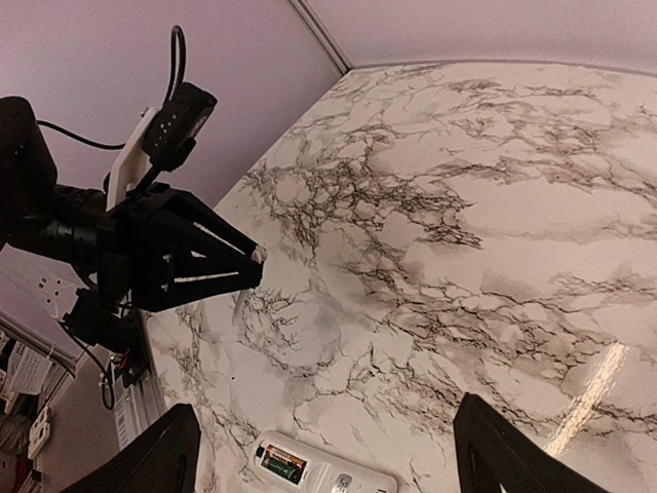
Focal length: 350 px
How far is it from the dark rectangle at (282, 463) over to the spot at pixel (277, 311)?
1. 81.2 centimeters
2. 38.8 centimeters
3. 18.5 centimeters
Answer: 3
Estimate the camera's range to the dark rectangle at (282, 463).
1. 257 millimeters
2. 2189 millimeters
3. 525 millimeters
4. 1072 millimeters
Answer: 1
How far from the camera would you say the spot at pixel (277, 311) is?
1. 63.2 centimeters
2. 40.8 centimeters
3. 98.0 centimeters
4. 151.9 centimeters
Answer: 2
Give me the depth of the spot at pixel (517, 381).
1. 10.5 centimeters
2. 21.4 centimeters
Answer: 2
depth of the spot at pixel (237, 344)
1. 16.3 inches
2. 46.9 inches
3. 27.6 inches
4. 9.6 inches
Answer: 1
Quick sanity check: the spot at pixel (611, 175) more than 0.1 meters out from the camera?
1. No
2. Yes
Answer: 2
